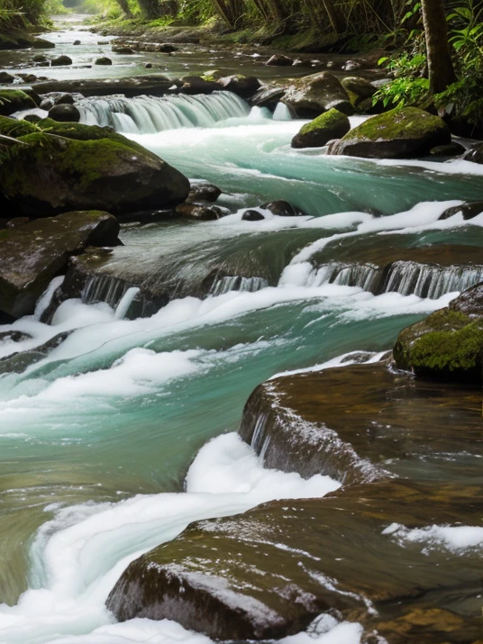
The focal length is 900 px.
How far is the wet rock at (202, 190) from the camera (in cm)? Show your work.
Opposite edges: (189, 191), (222, 192)
Actual size ≈ 35.7 cm
Size in the image = √((222 - 189)² + (192 - 191)²) = 33 px
Distance = focal length × actual size / size in the image = 900 × 35.7 / 33 = 973.6 cm
